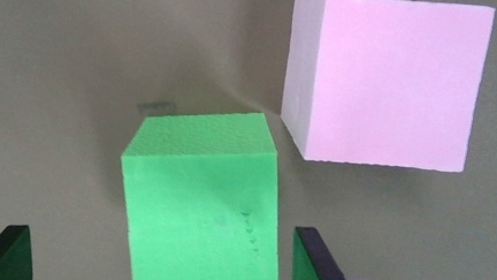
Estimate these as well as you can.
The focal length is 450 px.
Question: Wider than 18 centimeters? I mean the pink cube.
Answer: no

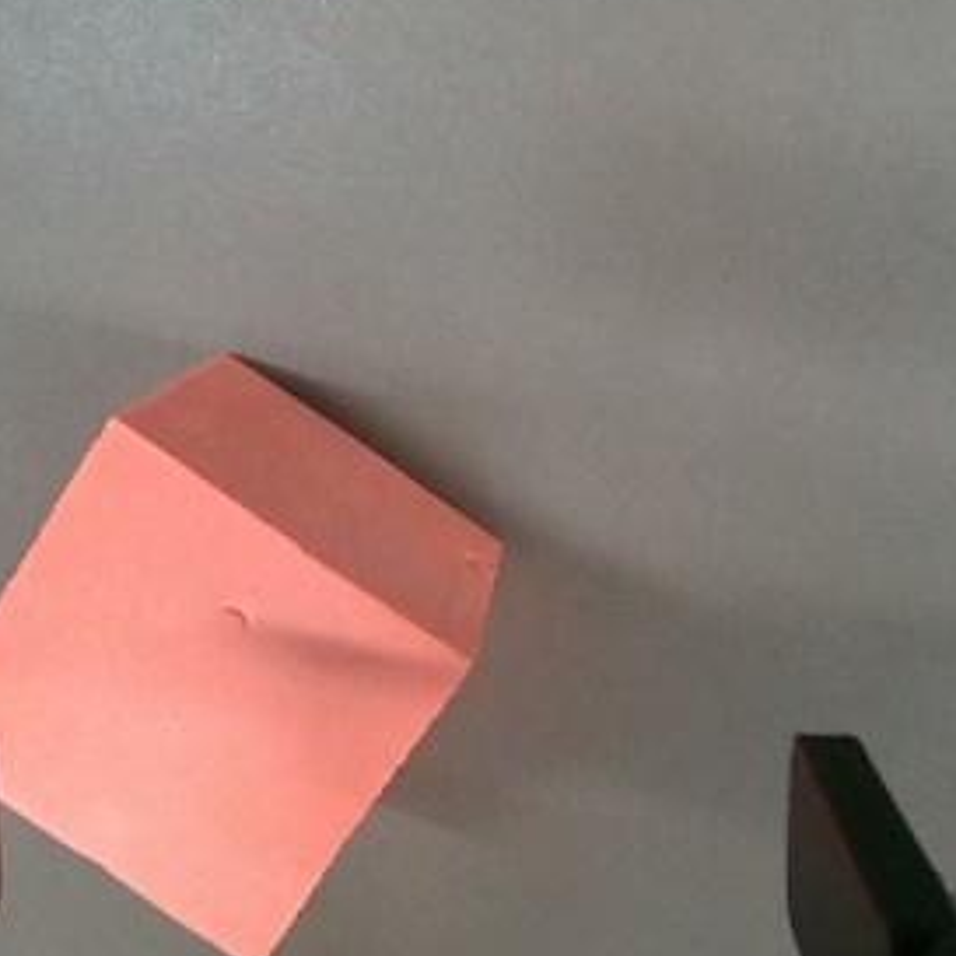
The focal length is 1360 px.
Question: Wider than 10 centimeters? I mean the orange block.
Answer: no

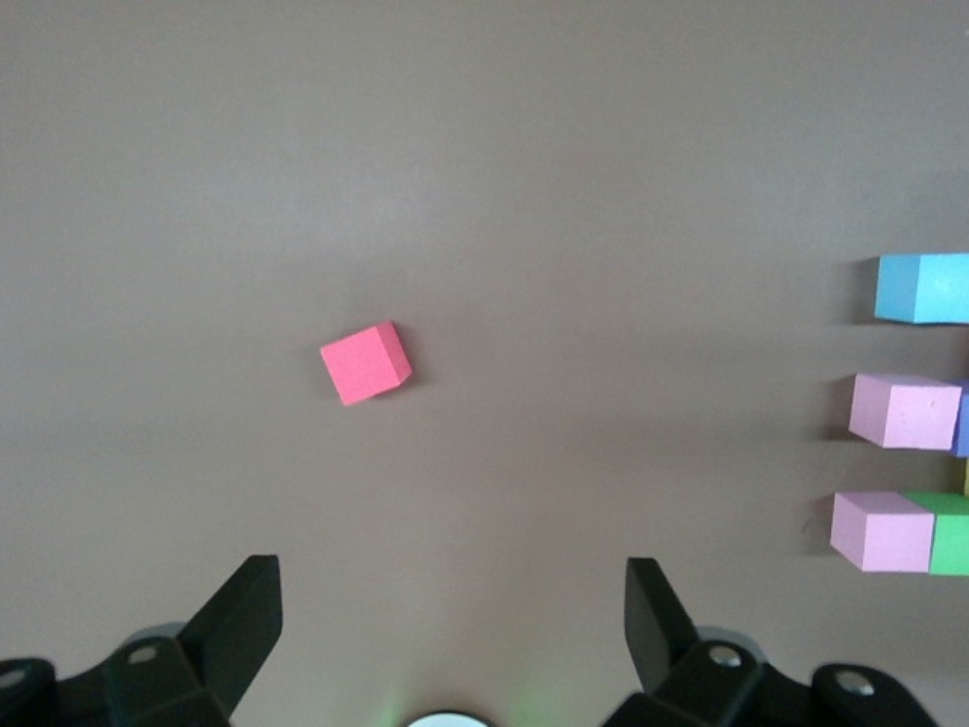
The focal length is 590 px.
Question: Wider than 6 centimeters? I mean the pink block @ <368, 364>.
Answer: yes

